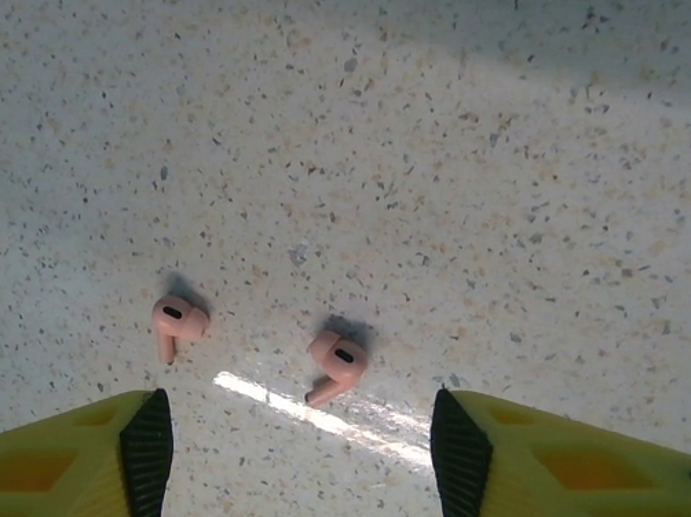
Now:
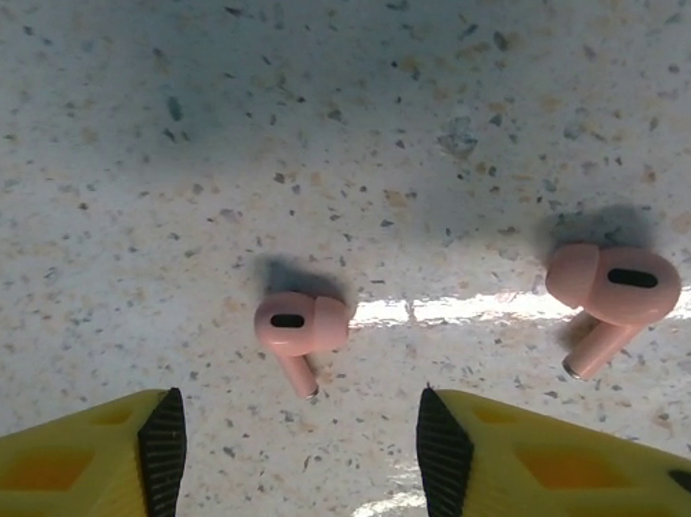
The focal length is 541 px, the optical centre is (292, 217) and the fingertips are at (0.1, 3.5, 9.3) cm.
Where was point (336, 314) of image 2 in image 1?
[201, 320]
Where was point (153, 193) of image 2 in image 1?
[130, 211]
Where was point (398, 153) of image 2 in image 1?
[267, 249]
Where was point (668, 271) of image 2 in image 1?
[362, 358]
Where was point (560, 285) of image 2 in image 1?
[314, 348]
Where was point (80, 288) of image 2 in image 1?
[57, 245]
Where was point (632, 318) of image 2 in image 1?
[340, 377]
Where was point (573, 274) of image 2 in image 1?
[321, 344]
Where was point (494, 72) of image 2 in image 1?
[325, 230]
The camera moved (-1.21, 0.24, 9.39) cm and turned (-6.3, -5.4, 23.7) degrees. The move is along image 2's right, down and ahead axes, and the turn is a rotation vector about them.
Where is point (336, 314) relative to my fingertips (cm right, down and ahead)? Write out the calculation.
In image 1: (201, 320)
Lens distortion: small
Without the rotation = (201, 320) rotated by (6.3, 5.4, -23.7) degrees = (288, 277)
Parallax in x = 288 - 336 = -48 px
Pixels from centre = 288 - 292 = -4 px
Depth = (focal length · move right - pixels from centre · move ahead) / parallax = (541 · (-1.21) - (-4) · 9.39) / (-48) = (-654.61 - (-37.56)) / (-48) = -617.05 / (-48) = 12.9 cm
Right of the camera = (x - centre x) · depth / focal length = (336 - 292) · 12.9 / 541 = 1.0 cm
Down from the camera = (y - centre y) · depth / focal length = (314 - 217) · 12.9 / 541 = 2.3 cm
Offset = (right, down, depth) - fingertips = (1.0, 2.3, 12.9) - (0.1, 3.5, 9.3) = (0.9, -1.2, 3.6) cm
Between the fingers? no
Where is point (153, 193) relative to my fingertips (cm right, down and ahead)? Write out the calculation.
In image 1: (130, 211)
Lens distortion: small
Without the rotation = (130, 211) rotated by (6.3, 5.4, -23.7) degrees = (182, 208)
Parallax in x = 182 - 153 = 29 px
Pixels from centre = 182 - 292 = -110 px
Depth = (focal length · move right - pixels from centre · move ahead) / parallax = (541 · (-1.21) - (-110) · 9.39) / 29 = (-654.61 - (-1032.9)) / 29 = 378.29 / 29 = 13.0 cm
Right of the camera = (x - centre x) · depth / focal length = (153 - 292) · 13.0 / 541 = -3.3 cm
Down from the camera = (y - centre y) · depth / focal length = (193 - 217) · 13.0 / 541 = -0.6 cm
Offset = (right, down, depth) - fingertips = (-3.3, -0.6, 13.0) - (0.1, 3.5, 9.3) = (-3.4, -4.1, 3.7) cm
Between the fingers? no
